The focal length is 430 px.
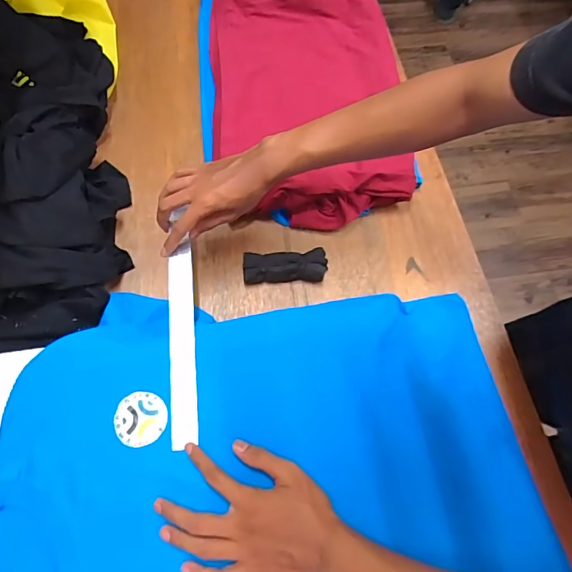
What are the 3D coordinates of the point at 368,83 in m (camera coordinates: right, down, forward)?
(0.162, -0.405, 0.822)

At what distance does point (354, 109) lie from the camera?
478 millimetres

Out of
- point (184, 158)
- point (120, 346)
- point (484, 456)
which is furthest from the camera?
point (184, 158)

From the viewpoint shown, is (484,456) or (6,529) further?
(484,456)

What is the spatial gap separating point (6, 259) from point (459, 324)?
634 millimetres

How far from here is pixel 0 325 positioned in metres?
0.58

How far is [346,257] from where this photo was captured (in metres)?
0.69

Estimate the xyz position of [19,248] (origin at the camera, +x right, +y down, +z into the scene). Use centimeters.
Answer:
(-35.4, -5.3, 54.7)

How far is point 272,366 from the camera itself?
1.815 feet

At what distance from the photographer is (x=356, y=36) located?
819 millimetres

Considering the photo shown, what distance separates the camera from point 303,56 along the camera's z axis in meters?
0.80

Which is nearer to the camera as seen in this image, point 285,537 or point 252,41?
point 285,537

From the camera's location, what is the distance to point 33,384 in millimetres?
491

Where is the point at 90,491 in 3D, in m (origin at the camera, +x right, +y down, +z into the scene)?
(-0.209, 0.214, 0.470)

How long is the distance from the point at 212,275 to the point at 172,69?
1.466ft

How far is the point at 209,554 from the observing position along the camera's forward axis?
437 mm

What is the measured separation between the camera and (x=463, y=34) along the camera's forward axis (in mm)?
1978

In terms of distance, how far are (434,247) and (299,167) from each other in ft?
1.04

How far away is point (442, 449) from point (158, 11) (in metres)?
0.94

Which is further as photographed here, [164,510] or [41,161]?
[41,161]

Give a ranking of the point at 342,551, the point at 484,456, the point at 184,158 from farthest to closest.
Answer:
the point at 184,158
the point at 484,456
the point at 342,551

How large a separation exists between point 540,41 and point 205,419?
504 mm

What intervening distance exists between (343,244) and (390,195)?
0.11m
